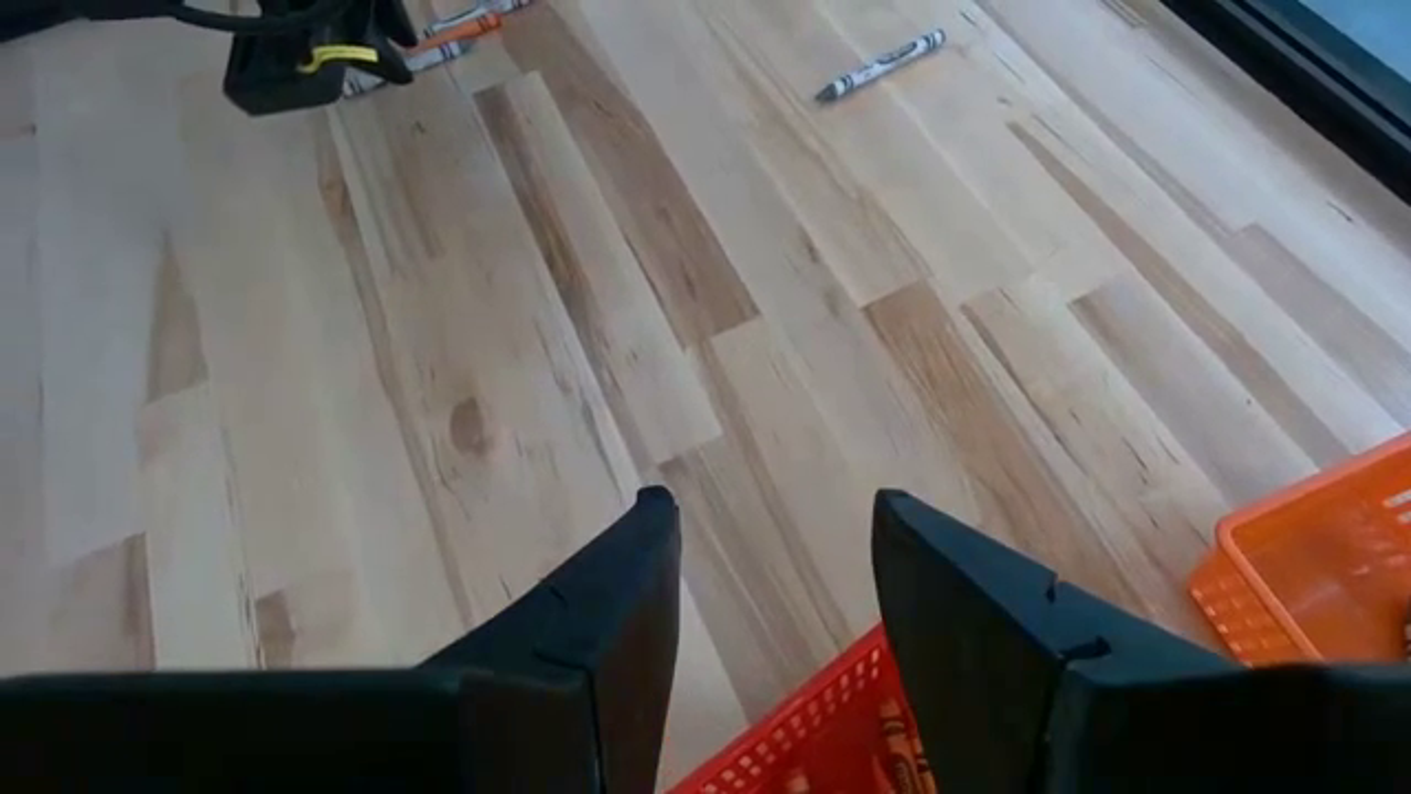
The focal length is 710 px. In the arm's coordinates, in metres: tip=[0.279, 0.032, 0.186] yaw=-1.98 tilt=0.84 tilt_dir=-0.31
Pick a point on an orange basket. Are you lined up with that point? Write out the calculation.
Orange basket: pixel (1301, 585)
Going straight down, the gripper lands at: (801, 669)
Offset right in the image ≈ 0.200 m
Offset up in the image ≈ 0.029 m
Image right, in the arm's axes = (cos(yaw), sin(yaw)) = (cos(-1.98), sin(-1.98)) = (-0.398, -0.917)
Image up, in the arm's axes = (-sin(yaw), cos(yaw)) = (0.917, -0.398)
Move = offset right * image right + offset up * image up = 0.200 * (-0.398, -0.917) + 0.029 * (0.917, -0.398) = (-0.053, -0.195) m
Target = tip + move = (0.279, 0.032) + (-0.053, -0.195) = (0.226, -0.163) m
Length of the move = sqrt((-0.053)^2 + (-0.195)^2) = 0.202 m
Lined up (within 0.02 m)? 0.202 >= 0.02, so no
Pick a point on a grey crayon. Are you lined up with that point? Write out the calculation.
Grey crayon: pixel (922, 45)
Going straight down, the gripper lands at: (801, 669)
Offset right in the image ≈ 0.090 m
Offset up in the image ≈ 0.352 m
Image right, in the arm's axes = (cos(yaw), sin(yaw)) = (cos(-1.98), sin(-1.98)) = (-0.398, -0.917)
Image up, in the arm's axes = (-sin(yaw), cos(yaw)) = (0.917, -0.398)
Move = offset right * image right + offset up * image up = 0.090 * (-0.398, -0.917) + 0.352 * (0.917, -0.398) = (0.287, -0.223) m
Target = tip + move = (0.279, 0.032) + (0.287, -0.223) = (0.566, -0.191) m
Length of the move = sqrt(0.287^2 + (-0.223)^2) = 0.363 m
Lined up (within 0.02 m)? 0.363 >= 0.02, so no
